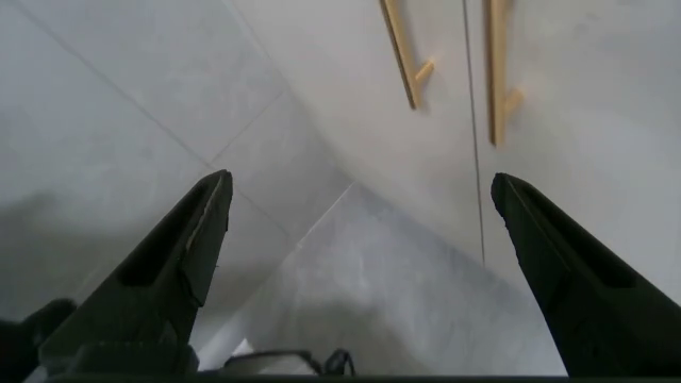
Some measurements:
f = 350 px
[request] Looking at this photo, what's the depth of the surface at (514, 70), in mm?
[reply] 272 millimetres
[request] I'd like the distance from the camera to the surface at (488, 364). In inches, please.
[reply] 26.9 inches
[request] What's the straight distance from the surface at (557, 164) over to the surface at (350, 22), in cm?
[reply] 26.3 centimetres
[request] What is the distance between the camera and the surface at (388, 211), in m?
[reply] 0.923 metres
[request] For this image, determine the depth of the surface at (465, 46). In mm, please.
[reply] 292 millimetres
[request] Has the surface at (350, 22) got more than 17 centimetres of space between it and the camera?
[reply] Yep
